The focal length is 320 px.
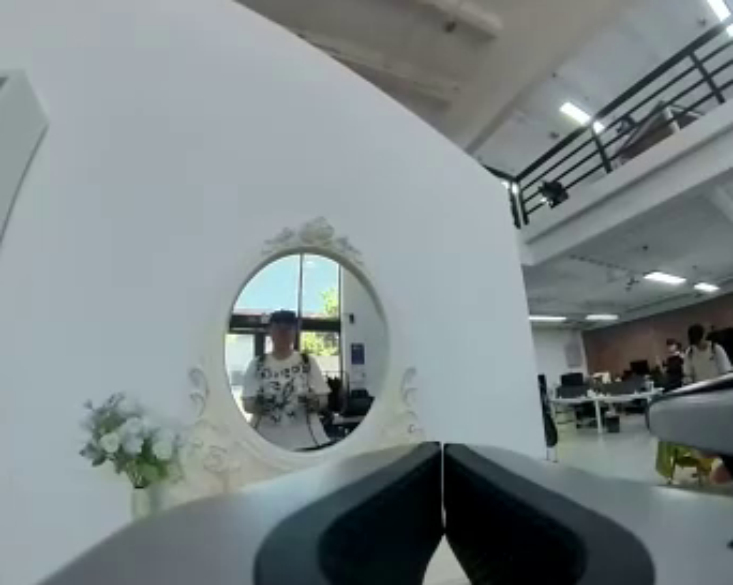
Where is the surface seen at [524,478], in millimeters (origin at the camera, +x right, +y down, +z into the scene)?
(41, 53, 75)

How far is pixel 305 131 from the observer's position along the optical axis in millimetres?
977

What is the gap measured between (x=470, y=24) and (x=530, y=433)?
3.929m

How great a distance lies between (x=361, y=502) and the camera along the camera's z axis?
0.244 feet

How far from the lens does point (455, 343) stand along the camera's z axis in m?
1.005

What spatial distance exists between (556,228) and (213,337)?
2.894 meters

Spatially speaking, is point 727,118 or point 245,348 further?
point 727,118

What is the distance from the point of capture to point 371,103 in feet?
3.634

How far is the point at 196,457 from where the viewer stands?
695mm

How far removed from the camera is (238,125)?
0.901 metres

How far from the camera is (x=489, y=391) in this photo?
1.016 m

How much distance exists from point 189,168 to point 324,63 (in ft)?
2.081

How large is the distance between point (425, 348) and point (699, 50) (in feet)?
11.024

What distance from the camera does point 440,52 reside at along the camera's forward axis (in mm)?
3224

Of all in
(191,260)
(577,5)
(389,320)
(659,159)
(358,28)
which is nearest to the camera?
(191,260)

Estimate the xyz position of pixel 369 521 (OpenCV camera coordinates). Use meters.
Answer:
(-0.001, 0.059, 0.075)

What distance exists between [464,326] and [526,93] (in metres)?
3.263

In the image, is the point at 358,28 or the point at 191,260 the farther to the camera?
the point at 358,28

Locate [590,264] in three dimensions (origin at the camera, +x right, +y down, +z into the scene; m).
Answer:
(2.420, -0.312, 2.984)

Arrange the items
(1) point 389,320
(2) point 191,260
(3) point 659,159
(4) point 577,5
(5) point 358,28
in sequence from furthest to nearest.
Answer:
(5) point 358,28 > (4) point 577,5 > (3) point 659,159 > (1) point 389,320 > (2) point 191,260

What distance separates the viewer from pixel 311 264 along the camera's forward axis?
915 millimetres

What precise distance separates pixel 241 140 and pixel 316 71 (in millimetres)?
411
